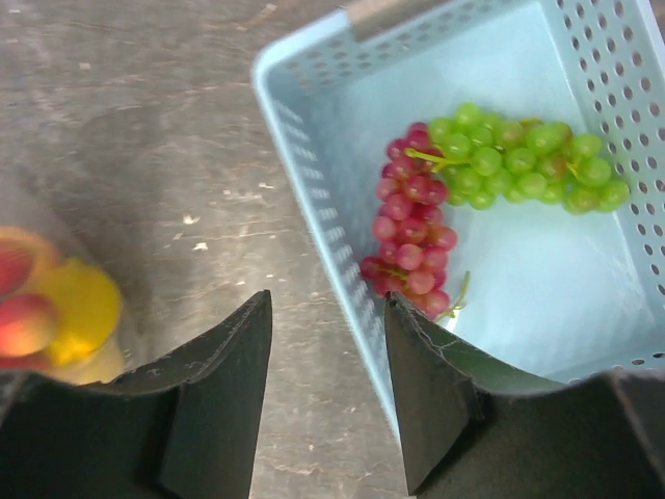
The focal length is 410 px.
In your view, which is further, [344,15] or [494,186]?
[494,186]

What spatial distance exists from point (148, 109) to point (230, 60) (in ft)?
0.267

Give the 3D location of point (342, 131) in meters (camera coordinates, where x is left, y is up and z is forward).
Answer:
(-0.008, 0.093, 0.316)

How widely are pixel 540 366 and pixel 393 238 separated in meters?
0.159

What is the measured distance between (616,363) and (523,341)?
0.066 metres

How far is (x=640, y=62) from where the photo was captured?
222 millimetres

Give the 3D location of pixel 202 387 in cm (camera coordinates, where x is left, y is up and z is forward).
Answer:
(2.3, -2.4, 7.0)

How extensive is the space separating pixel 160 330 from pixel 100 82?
21.9 cm

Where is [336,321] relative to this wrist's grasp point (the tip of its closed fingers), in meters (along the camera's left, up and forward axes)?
(-0.005, -0.042, 0.186)

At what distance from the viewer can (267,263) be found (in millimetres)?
338

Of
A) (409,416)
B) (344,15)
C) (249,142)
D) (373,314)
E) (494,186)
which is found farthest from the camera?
(249,142)

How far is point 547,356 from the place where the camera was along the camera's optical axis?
0.311 meters

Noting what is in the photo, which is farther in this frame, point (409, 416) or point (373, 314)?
point (373, 314)

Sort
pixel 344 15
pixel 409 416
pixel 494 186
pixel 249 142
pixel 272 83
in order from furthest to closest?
1. pixel 249 142
2. pixel 494 186
3. pixel 272 83
4. pixel 344 15
5. pixel 409 416

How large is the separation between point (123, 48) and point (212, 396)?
14.18 inches

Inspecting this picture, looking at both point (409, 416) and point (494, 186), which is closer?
point (409, 416)

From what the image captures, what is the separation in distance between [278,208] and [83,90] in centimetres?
19.9

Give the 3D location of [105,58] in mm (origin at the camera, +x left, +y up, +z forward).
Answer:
(192, 162, 339)

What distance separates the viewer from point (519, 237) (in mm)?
304

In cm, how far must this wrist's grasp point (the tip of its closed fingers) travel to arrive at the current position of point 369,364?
11.7

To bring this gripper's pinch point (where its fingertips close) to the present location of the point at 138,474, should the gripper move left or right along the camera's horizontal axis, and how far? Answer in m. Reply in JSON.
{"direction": "left", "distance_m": 0.025}

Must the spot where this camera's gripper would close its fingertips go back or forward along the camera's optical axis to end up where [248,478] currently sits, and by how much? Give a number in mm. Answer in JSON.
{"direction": "back", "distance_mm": 39}

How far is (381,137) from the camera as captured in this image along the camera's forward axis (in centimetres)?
31.2

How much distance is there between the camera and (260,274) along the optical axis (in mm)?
340

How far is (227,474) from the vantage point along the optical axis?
86 millimetres

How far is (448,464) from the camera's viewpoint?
0.072 metres

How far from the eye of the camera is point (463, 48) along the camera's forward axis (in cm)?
29.6
